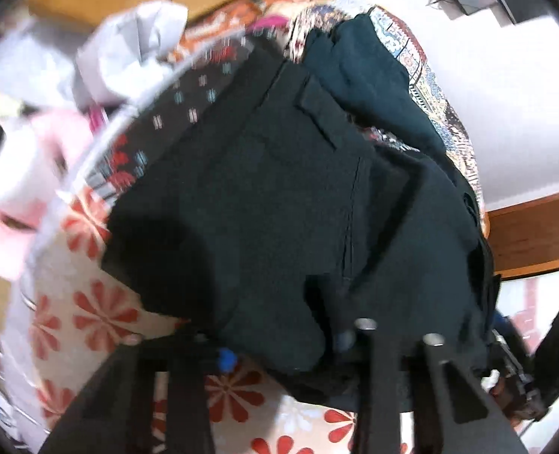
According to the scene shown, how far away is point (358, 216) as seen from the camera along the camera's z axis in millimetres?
135

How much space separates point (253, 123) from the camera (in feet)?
0.376

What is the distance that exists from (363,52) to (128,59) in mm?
353

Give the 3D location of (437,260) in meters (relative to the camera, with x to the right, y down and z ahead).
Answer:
(0.107, 0.023, 0.130)

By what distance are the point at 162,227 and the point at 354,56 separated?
0.352 m

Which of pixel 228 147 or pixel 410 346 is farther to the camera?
pixel 228 147

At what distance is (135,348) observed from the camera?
0.062 meters

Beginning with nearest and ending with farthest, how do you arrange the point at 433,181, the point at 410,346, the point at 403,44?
the point at 410,346 < the point at 433,181 < the point at 403,44

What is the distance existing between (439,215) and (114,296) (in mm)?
205

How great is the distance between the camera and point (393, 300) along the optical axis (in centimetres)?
11.2

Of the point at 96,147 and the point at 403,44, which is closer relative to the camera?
the point at 96,147

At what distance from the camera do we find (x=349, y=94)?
0.236 metres

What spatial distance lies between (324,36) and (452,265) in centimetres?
30.7

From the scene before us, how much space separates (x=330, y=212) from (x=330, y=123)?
0.062 m

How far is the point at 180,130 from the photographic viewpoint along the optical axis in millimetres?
117

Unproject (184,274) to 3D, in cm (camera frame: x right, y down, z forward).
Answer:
(-3.7, 1.9, 8.4)

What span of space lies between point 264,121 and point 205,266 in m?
0.082

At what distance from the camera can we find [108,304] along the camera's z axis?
0.278ft

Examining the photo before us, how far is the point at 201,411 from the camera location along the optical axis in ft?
0.144

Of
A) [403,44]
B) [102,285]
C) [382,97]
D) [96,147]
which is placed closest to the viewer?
[102,285]

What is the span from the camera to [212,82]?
0.430 ft

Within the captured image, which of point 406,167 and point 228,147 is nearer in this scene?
point 228,147

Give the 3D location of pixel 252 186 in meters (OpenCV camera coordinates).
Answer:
(-0.013, -0.019, 0.109)
